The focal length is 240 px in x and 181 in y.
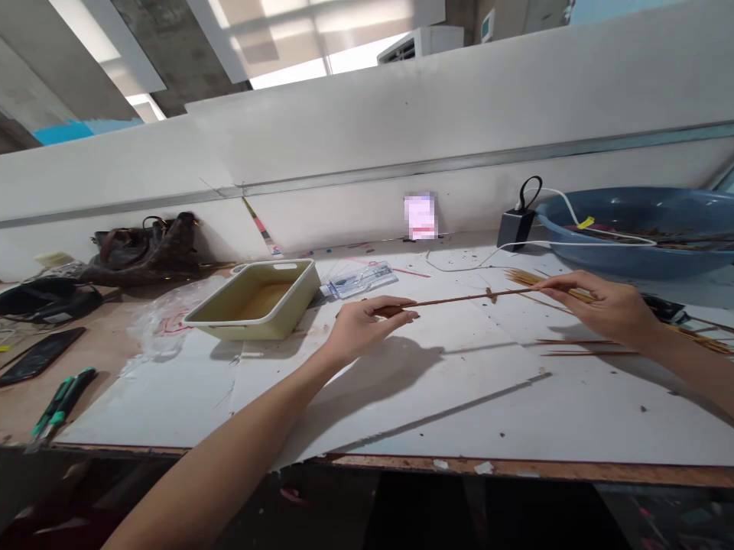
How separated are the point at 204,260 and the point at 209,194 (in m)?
0.411

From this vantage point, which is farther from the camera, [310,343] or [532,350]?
[310,343]

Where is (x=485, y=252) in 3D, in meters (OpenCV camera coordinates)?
(0.331, -0.083, 0.645)

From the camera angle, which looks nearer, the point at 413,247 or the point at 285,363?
the point at 285,363

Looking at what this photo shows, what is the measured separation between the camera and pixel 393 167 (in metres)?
0.611

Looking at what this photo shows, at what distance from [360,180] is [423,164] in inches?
6.54

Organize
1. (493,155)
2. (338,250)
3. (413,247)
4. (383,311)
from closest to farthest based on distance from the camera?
(383,311) → (493,155) → (413,247) → (338,250)

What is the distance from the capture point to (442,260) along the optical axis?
0.639m

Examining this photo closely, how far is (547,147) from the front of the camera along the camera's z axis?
515mm

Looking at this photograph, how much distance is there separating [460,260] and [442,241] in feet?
0.453

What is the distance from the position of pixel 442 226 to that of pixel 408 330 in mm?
499

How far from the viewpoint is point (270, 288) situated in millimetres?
656

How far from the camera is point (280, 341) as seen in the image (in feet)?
1.533

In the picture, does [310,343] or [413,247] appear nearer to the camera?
[310,343]

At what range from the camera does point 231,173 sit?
650mm

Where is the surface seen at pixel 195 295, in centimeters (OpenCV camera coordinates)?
(-40.1, 6.4, 57.1)

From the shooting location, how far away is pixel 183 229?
2.548 ft

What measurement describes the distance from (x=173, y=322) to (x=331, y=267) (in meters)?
0.427

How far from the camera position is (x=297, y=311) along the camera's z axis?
0.504 meters

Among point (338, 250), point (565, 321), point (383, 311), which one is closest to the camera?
point (383, 311)

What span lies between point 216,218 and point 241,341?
0.558 m

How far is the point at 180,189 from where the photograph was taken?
68.9 cm

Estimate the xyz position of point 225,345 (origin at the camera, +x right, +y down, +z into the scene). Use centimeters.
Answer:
(-29.2, 19.5, 50.2)
